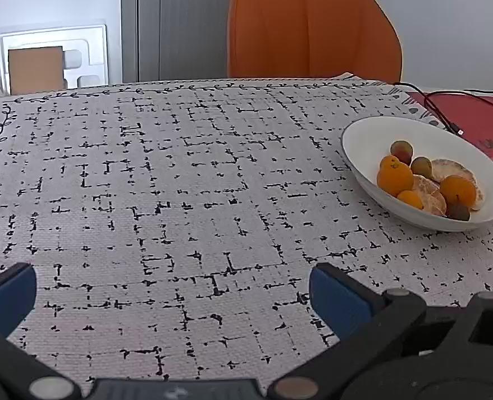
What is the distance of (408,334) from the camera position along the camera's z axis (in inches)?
3.36

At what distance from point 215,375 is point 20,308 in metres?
0.145

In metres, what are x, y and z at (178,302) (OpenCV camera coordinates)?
(-0.044, 0.068, 0.272)

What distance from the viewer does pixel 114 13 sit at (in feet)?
4.842

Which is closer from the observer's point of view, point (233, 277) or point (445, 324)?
point (445, 324)

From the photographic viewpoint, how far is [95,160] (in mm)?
392

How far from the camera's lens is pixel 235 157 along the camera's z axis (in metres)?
0.419

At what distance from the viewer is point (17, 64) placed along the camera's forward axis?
4.571ft

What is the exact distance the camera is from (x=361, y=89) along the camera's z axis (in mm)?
625

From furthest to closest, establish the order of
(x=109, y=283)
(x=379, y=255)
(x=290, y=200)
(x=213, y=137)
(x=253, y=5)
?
(x=253, y=5), (x=213, y=137), (x=290, y=200), (x=379, y=255), (x=109, y=283)

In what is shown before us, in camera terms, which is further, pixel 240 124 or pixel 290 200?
pixel 240 124

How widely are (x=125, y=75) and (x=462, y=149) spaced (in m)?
1.473

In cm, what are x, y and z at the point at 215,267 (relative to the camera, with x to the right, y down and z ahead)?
(-2.2, 4.9, 30.2)

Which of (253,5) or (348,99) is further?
(253,5)

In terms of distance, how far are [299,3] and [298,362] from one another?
0.782 meters

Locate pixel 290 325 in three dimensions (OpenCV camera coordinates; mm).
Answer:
(31, 82, 267)

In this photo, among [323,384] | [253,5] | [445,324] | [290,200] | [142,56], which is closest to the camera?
[323,384]

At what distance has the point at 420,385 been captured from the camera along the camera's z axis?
63mm

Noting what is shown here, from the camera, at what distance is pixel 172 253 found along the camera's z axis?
307mm

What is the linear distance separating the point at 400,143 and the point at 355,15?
559mm

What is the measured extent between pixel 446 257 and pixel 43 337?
32.2 cm

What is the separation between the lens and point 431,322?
0.089 meters

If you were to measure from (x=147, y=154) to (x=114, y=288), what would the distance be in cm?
17.4
